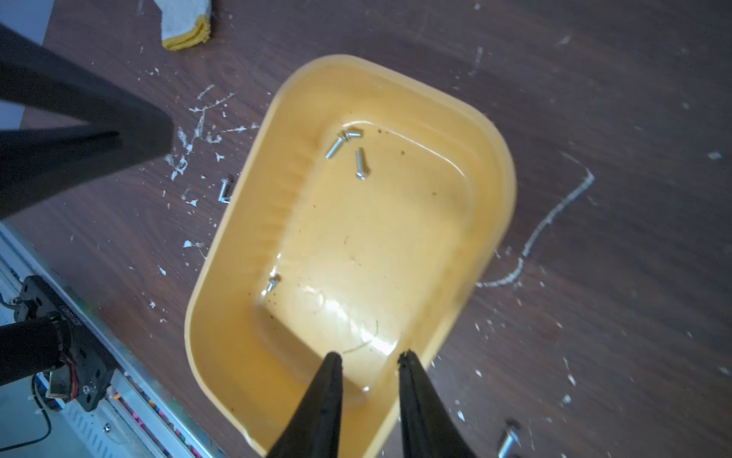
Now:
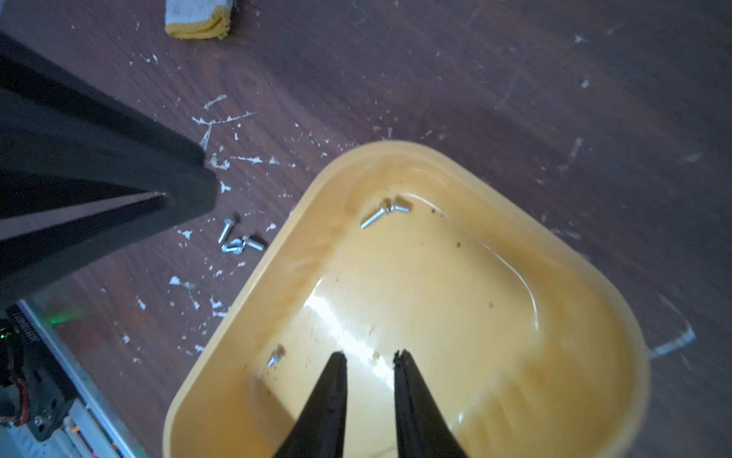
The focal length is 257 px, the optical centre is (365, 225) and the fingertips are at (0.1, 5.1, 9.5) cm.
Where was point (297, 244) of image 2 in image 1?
[268, 168]
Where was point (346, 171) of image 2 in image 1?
[295, 89]
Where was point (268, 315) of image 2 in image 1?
[257, 244]
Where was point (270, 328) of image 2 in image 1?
[262, 257]
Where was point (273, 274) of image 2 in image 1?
[251, 200]
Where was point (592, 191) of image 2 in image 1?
[496, 85]
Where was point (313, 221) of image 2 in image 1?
[278, 143]
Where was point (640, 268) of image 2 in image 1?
[543, 134]
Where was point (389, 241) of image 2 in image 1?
[349, 164]
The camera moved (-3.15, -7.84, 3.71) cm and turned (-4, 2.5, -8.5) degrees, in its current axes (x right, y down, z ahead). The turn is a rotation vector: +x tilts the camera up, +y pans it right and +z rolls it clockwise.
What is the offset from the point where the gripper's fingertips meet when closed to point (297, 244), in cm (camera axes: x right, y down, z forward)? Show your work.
Same point in image 1: (268, 168)
Lens distortion: small
With the camera's turn undone = (268, 168) rotated by (4, -2.5, 8.5) degrees = (264, 133)
Parallax in y = 133 − 244 = -111 px
Pixels from centre = 133 − 225 = -92 px
Depth = (focal length × move down − pixels from centre × move ahead) / parallax = (257 × (-7.84) − (-92) × 3.71) / (-111) = (-2014.88 − (-341.32)) / (-111) = -1673.56 / (-111) = 15.1 cm
Right of the camera = (x − centre x) × depth / focal length = (297 − 365) × 15.1 / 257 = -4.0 cm
Down from the camera = (y − centre y) × depth / focal length = (244 − 225) × 15.1 / 257 = 1.1 cm
From the fingertips = (right, down, depth) − fingertips = (-4.0, 1.1, 15.1) − (0.1, 5.1, 9.5) = (-4.1, -4.0, 5.6) cm
Between the fingers? no
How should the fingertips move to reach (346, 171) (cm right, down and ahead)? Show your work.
Same point in image 1: (295, 89)
Lens distortion: small, but non-square pixels can throw off triangulation
Estimated depth ≈ 13.0 cm
Right of the camera ≈ -0.9 cm
Down from the camera ≈ -2.5 cm
From the fingertips = (right, down, depth) − fingertips = (-0.9, -2.5, 13.0) − (0.1, 5.1, 9.5) = (-1.0, -7.6, 3.5) cm
Between the fingers? no
